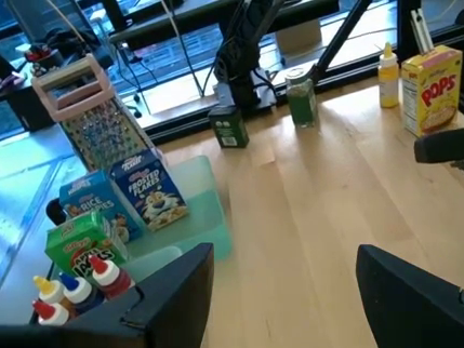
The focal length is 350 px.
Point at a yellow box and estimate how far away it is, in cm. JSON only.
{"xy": [433, 68], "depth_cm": 50.6}
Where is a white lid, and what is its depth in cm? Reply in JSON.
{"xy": [77, 295], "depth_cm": 40.1}
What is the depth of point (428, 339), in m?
0.070
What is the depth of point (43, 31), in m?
2.666
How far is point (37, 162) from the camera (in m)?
2.867
